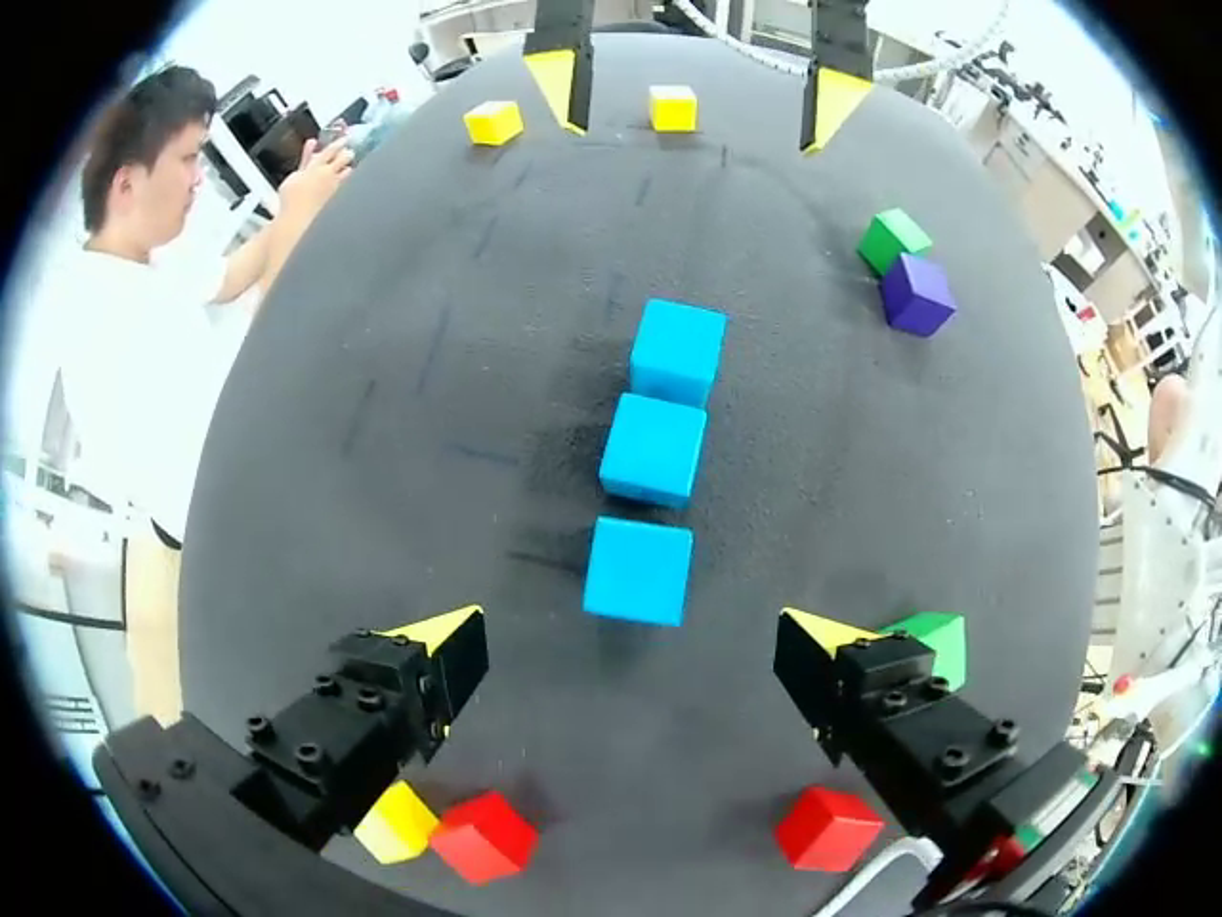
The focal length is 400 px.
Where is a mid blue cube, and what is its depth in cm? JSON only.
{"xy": [652, 457], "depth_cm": 13.0}
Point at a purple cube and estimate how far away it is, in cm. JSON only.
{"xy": [919, 300], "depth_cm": 14.8}
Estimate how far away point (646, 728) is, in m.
0.134
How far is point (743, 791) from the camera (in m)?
0.124
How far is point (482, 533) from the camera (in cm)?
15.5
